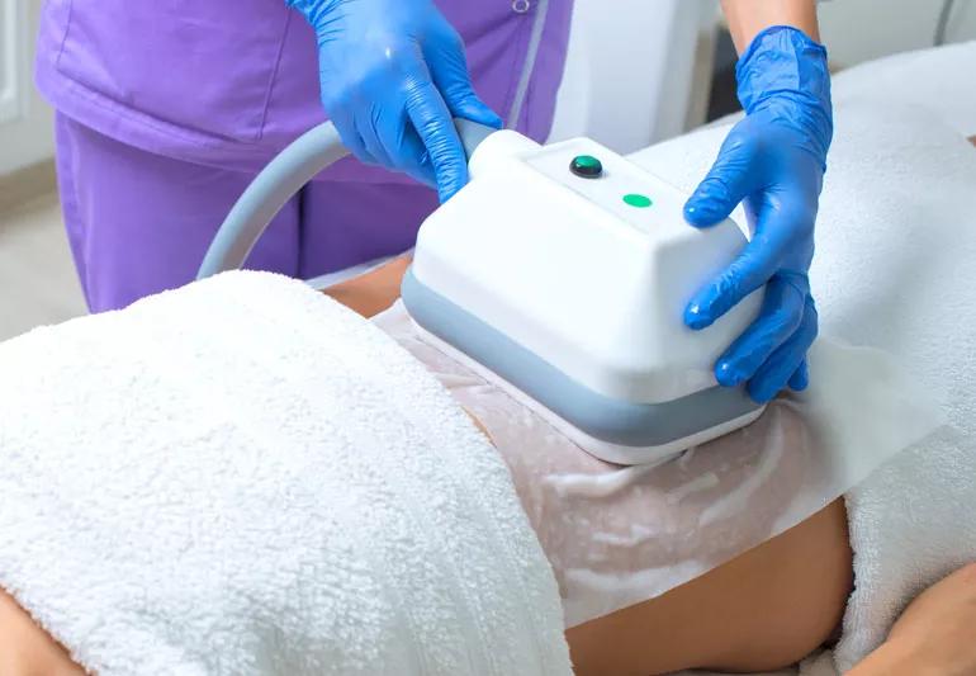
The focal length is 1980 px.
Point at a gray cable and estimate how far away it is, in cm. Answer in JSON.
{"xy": [285, 188], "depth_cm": 122.0}
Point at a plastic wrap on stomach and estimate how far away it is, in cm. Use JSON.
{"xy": [680, 494], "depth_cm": 105.3}
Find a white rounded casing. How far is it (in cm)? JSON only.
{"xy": [583, 268], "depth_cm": 100.3}
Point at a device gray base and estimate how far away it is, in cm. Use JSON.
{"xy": [568, 388], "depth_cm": 101.9}
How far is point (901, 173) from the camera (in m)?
1.327
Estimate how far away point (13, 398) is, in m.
0.934
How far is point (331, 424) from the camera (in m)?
0.955
